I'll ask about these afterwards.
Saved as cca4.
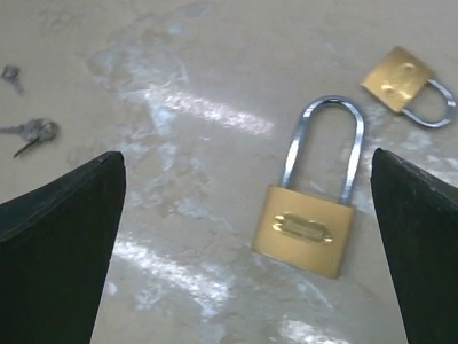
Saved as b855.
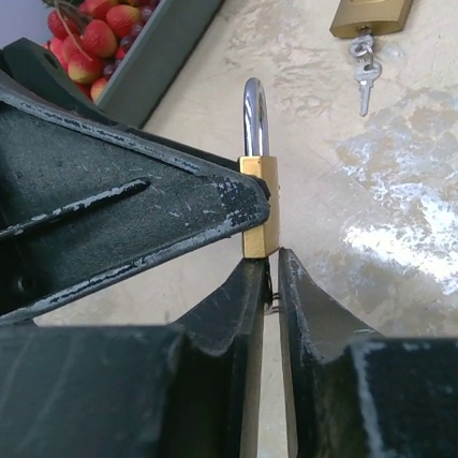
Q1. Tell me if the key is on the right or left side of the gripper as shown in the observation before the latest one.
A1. Left

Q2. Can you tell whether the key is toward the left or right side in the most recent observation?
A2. Right

